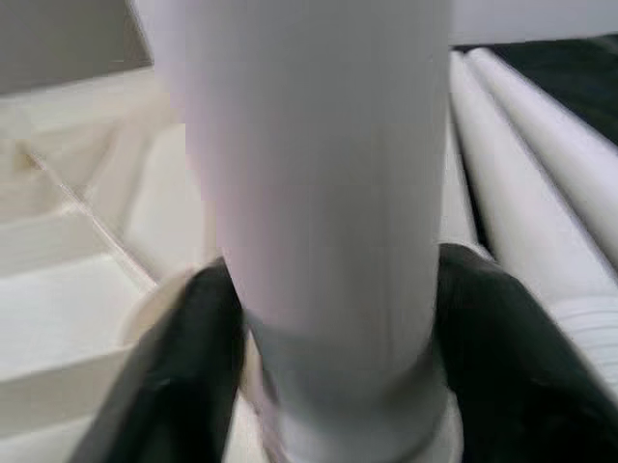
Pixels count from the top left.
[request] What's the camera depth reading for point <387, 395>?
[reply] That's 3 in.
[request] In this picture, how far from the camera is point <379, 435>?
[reply] Approximately 3 in.
[request] Give me the range from the camera to point <369, 237>.
[reply] Close to 2 in.
[request] i need the depth for point <240, 286>
[reply] Maybe 3 in.
